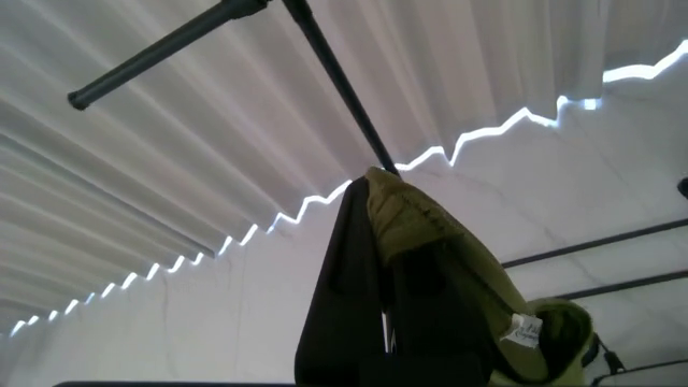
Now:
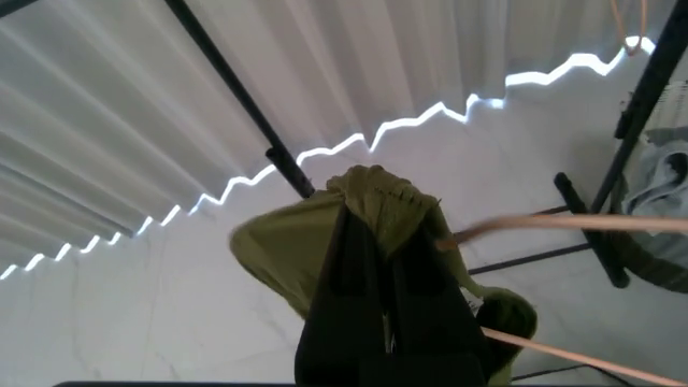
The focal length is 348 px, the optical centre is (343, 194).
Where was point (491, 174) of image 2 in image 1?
[594, 183]
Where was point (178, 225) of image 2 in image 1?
[257, 244]
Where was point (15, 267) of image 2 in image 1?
[113, 285]
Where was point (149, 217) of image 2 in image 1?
[229, 237]
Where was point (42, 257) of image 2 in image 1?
[135, 276]
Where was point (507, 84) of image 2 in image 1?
[604, 81]
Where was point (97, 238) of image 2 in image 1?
[182, 258]
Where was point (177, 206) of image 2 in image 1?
[255, 226]
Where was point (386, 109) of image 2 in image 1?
[467, 119]
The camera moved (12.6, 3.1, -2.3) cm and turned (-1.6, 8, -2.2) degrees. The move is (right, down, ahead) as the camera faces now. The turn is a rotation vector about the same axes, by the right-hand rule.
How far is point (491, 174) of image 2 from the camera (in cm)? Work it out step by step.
Match in image 1: (594, 183)
Lens distortion: small
Corrected for the turn = (594, 183) rotated by (1.6, -8, 2.2) degrees = (527, 183)
Shift in x = 527 − 491 = 36 px
Pixels from centre = 527 − 343 = 184 px
Depth = (focal length × move right − pixels from centre × move ahead) / shift = (348 × 12.6 − 184 × (-2.3)) / 36 = (4384.8 − (-423.2)) / 36 = 4808 / 36 = 133.6 cm
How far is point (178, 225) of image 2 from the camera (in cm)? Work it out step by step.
Match in image 1: (257, 244)
Lens distortion: small
Corrected for the turn = (257, 244) rotated by (1.6, -8, 2.2) degrees = (202, 232)
Shift in x = 202 − 178 = 24 px
Pixels from centre = 202 − 343 = -141 px
Depth = (focal length × move right − pixels from centre × move ahead) / shift = (348 × 12.6 − (-141) × (-2.3)) / 24 = (4384.8 − 324.3) / 24 = 4060.5 / 24 = 169.2 cm
